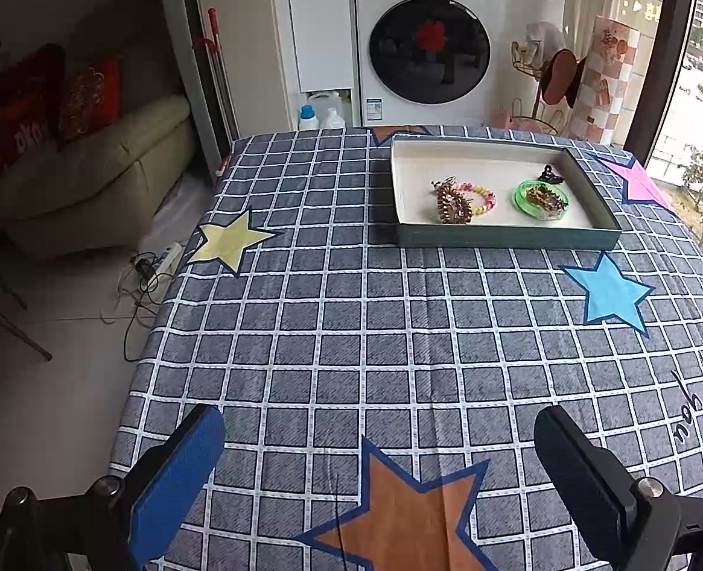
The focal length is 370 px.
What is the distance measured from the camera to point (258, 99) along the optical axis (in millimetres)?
1189

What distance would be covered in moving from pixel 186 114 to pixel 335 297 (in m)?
1.248

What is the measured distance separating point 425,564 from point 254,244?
1.275ft

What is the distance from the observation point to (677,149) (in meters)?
1.087

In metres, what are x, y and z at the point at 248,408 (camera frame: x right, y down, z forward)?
(-0.093, 0.108, 0.309)

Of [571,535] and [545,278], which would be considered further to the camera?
[545,278]

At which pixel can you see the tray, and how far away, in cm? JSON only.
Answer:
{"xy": [507, 236], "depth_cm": 39.7}

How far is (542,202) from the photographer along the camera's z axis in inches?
16.66

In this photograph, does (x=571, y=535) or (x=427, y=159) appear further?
(x=427, y=159)

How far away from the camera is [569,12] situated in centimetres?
102.4

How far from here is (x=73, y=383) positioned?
0.970 metres

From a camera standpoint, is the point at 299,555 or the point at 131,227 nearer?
the point at 299,555

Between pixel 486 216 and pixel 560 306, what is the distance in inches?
6.02

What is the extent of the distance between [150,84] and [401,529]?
64.90 inches

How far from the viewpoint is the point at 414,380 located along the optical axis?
0.316 meters

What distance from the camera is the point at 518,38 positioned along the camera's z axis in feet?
3.890

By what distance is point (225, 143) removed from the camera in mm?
1334

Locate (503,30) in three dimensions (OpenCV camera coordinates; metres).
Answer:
(0.594, -1.055, 1.166)

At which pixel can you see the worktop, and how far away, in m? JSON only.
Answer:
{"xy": [374, 347], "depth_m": 0.343}
